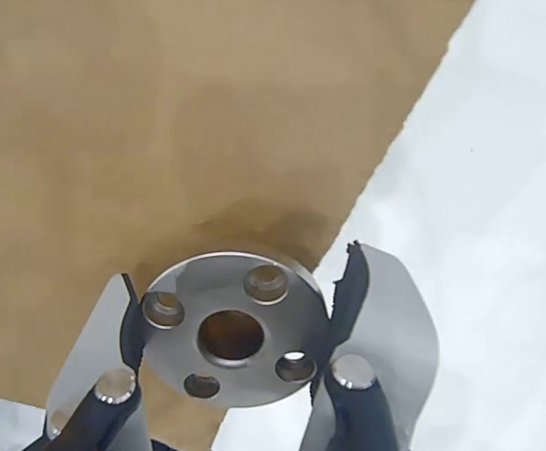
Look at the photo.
Operator: Give me the depth of pixel x=126, y=436. Tell me briefly.
Robot: Maybe 3 inches.
Operator: Depth-wise, which is further back, pixel x=462, y=422 or pixel x=452, y=78? Tell me briefly.
Robot: Pixel x=462, y=422, I'd say.
Operator: I'd like the distance from the camera to pixel x=540, y=12. Tell me briefly.
Robot: Approximately 9 inches.
Operator: Give the depth of pixel x=468, y=68 relative to the camera. Tell me briefly.
Robot: 9 inches.
Operator: Range to pixel x=535, y=141? Answer in a sentence.
Robot: It's about 10 inches away.
Operator: Measure pixel x=452, y=78 to pixel x=540, y=12, straight line. Answer in a sentence.
Robot: That's roughly 2 inches.
Operator: How far is pixel x=520, y=230 from where the picture was taken? Tell me briefly.
Robot: Roughly 10 inches from the viewpoint.
Operator: What is the Euclidean distance between pixel x=520, y=230 and pixel x=462, y=422? Tell me briefly.
Robot: Looks like 6 inches.
